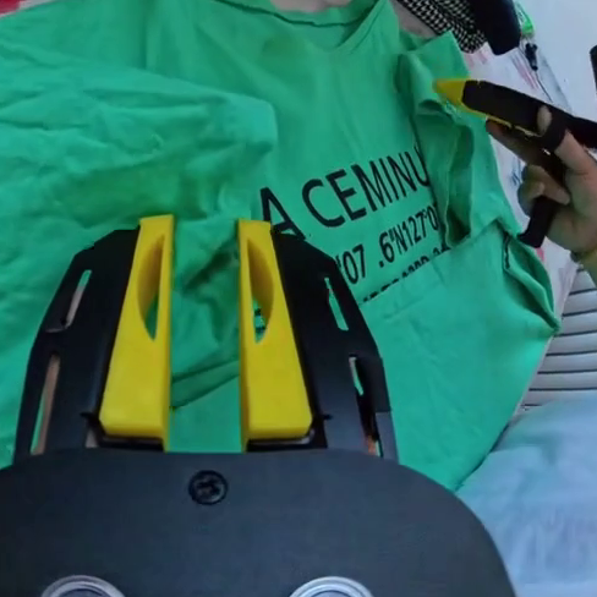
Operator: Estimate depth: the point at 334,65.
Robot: 32.5 centimetres
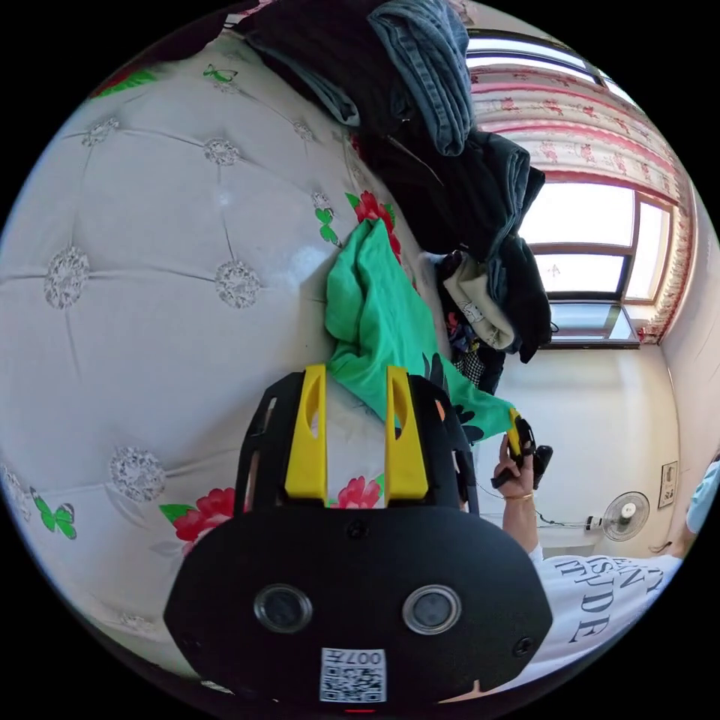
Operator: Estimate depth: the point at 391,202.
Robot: 43.3 centimetres
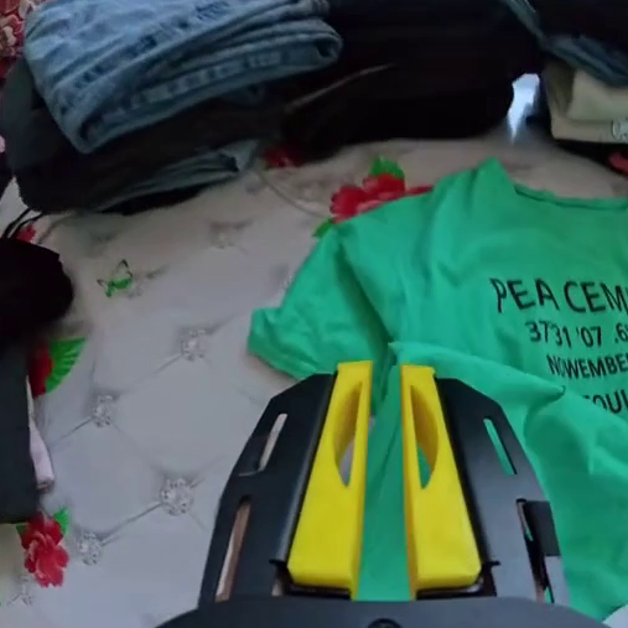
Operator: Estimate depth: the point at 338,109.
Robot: 53.0 centimetres
